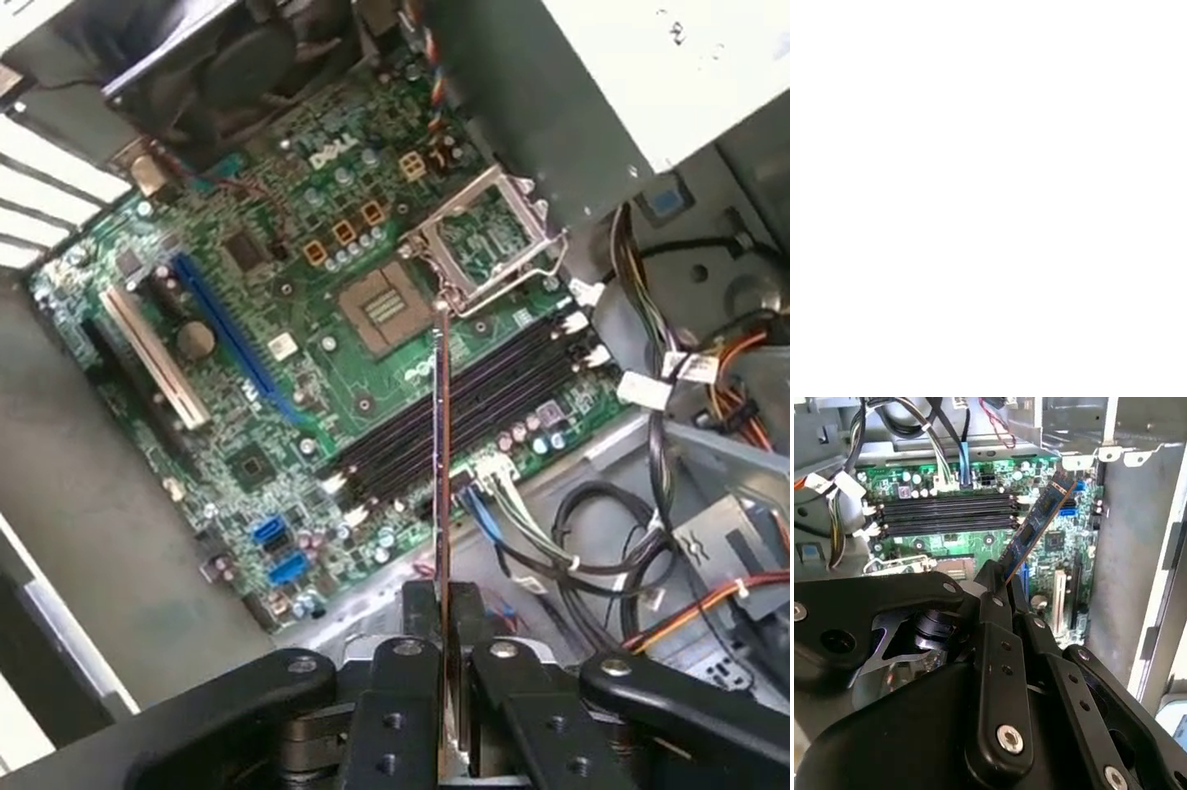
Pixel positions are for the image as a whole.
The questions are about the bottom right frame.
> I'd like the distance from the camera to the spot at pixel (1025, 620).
5.0 inches
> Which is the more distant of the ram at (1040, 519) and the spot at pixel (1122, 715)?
the ram at (1040, 519)
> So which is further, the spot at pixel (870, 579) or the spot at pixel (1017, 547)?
the spot at pixel (1017, 547)
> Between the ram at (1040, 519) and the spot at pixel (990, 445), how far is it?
8.0 inches
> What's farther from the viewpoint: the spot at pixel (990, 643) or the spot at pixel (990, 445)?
the spot at pixel (990, 445)
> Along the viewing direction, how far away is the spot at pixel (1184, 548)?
7.9 inches
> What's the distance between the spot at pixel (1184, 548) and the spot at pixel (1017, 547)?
4.6 inches
